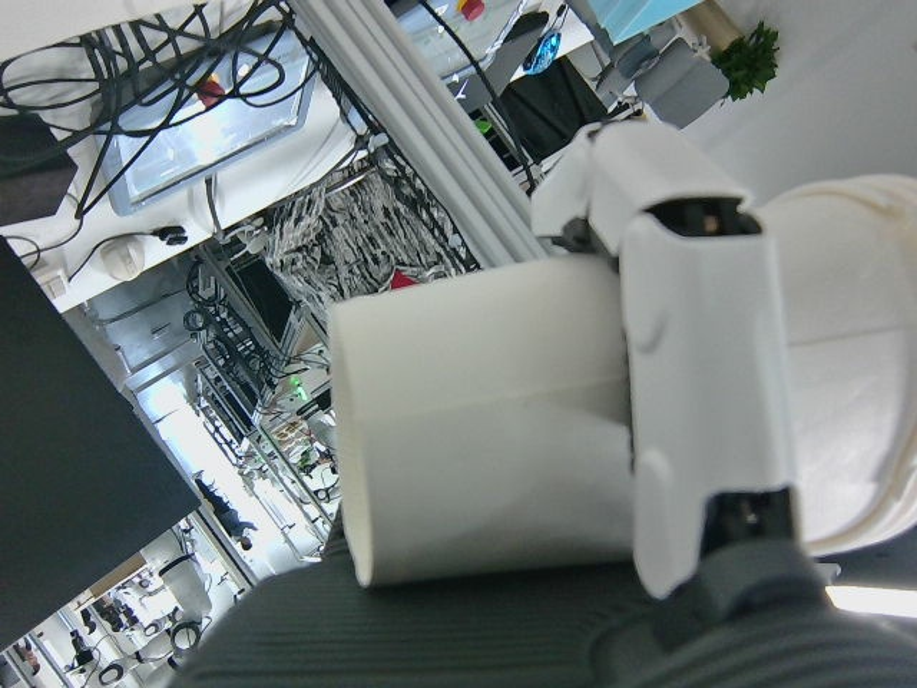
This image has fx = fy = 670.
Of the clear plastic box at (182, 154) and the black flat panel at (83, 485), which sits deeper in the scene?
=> The clear plastic box
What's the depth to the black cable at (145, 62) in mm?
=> 650 millimetres
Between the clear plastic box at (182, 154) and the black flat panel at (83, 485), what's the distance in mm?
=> 449 millimetres
